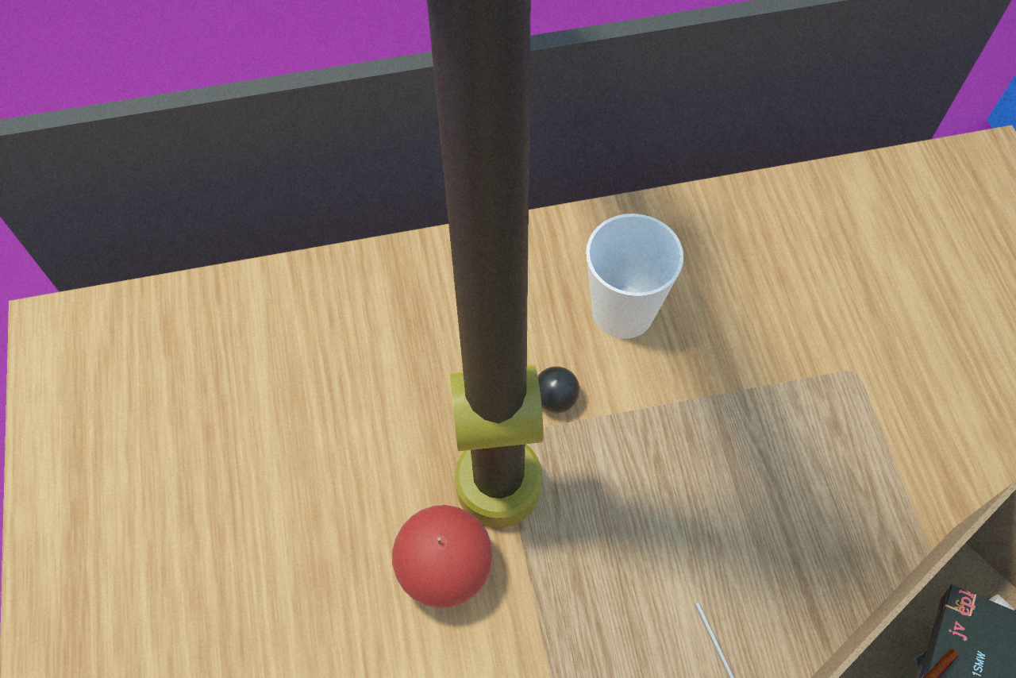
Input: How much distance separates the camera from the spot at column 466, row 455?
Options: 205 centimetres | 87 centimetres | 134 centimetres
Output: 87 centimetres
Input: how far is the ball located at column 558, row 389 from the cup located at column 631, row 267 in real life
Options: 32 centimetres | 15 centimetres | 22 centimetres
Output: 15 centimetres
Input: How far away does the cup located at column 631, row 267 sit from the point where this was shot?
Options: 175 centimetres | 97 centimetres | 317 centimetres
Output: 97 centimetres
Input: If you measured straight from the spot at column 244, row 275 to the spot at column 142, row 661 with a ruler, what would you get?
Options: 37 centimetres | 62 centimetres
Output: 37 centimetres
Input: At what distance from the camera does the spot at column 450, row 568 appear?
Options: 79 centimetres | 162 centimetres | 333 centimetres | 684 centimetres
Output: 79 centimetres
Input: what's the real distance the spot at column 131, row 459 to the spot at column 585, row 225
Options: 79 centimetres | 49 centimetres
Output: 49 centimetres
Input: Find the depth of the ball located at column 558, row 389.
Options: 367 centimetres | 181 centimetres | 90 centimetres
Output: 90 centimetres
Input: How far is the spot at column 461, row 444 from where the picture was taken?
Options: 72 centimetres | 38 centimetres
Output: 72 centimetres
